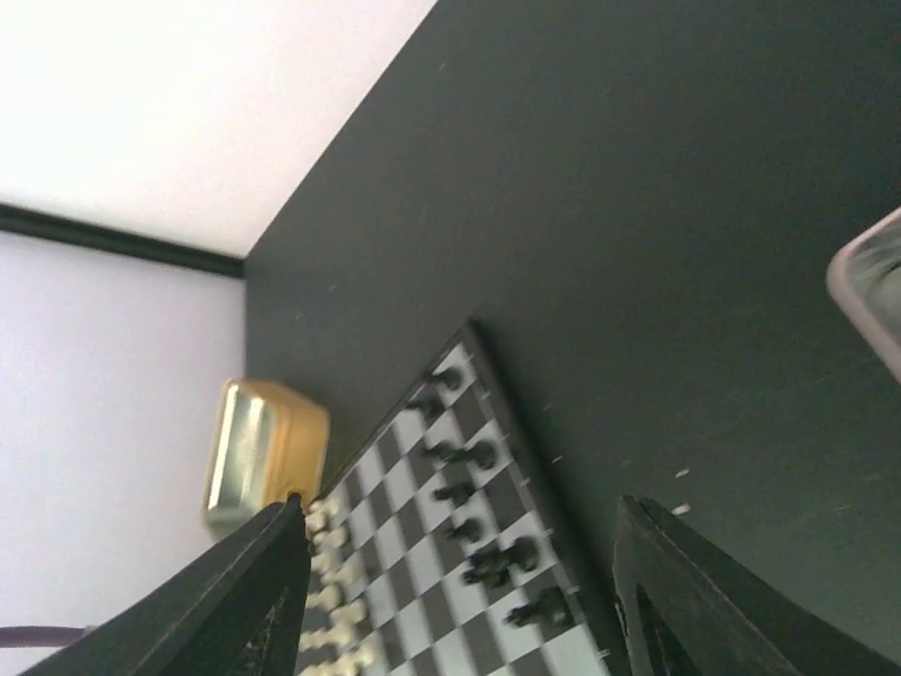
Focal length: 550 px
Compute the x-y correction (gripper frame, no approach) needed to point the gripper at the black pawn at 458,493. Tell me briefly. Move 0.2 cm right and 17.4 cm down.
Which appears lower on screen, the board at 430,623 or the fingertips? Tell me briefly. The board at 430,623 is lower in the picture.
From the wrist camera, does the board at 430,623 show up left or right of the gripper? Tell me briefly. Left, I think.
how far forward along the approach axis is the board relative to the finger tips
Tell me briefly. About 17.8 cm.
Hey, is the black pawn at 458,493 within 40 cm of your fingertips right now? yes
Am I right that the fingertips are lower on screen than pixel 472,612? No.
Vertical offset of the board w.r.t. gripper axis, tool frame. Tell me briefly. Go 26.2 cm down.
